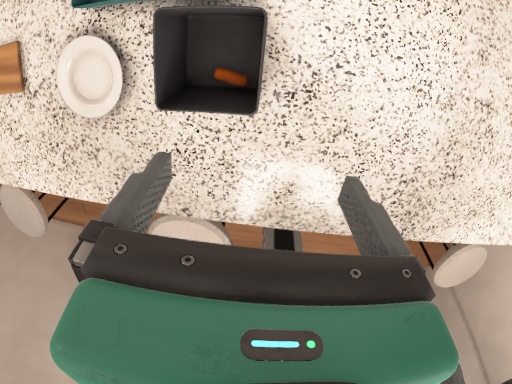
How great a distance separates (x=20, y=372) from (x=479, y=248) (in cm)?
301.4

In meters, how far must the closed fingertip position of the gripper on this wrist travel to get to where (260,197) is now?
0.372

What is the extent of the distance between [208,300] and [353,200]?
112 mm

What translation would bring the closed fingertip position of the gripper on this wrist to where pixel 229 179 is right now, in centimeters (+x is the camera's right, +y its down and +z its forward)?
(-5.4, -1.5, 35.0)

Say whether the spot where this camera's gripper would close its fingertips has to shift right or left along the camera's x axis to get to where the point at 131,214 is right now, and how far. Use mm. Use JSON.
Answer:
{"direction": "left", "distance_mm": 54}

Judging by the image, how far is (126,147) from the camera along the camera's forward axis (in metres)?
0.481

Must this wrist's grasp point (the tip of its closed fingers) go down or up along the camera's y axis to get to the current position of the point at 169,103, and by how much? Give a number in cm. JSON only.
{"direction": "up", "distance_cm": 10.9}

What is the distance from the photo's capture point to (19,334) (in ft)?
3.621

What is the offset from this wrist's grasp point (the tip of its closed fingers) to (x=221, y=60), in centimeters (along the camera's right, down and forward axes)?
(-5.7, -20.0, 21.7)

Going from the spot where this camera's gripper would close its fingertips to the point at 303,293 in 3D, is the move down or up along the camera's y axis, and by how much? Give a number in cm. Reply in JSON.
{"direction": "down", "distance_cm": 3.7}

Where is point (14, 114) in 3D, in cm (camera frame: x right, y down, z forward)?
(-59.1, -19.0, 43.0)

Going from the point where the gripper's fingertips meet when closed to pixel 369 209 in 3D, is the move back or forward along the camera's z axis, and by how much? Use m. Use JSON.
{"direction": "back", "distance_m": 0.032}

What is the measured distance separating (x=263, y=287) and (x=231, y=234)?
76.97 inches

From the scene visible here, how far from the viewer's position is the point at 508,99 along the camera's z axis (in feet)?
1.168

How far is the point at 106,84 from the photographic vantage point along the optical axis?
400mm

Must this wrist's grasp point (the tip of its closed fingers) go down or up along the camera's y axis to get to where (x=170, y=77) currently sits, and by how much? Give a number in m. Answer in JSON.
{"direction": "up", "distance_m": 0.150}

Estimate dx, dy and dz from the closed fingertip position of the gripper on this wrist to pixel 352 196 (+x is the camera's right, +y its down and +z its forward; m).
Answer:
(0.056, 0.012, -0.014)

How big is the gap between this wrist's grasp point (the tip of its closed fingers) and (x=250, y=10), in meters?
0.218

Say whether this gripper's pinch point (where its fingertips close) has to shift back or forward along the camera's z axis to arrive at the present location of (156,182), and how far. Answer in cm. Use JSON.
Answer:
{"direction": "back", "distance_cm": 3.5}

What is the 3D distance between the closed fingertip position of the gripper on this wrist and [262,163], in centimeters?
32.9
